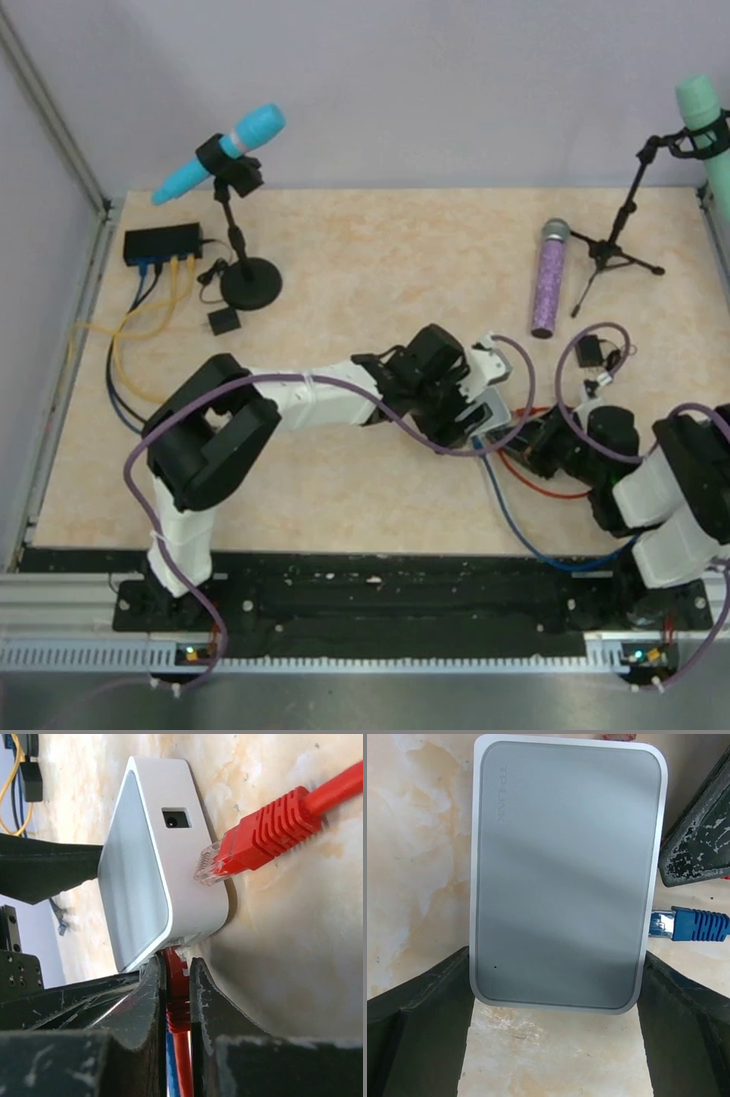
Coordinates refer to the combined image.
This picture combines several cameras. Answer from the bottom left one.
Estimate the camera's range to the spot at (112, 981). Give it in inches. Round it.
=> 7 in from the camera.
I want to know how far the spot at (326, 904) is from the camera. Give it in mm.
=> Close to 88 mm.
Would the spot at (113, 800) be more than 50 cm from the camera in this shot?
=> No
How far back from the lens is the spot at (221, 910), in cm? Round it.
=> Depth: 12 cm.
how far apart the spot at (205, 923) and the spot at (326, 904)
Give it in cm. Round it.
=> roughly 4 cm
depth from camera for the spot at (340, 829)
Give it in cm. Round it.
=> Maybe 8 cm.
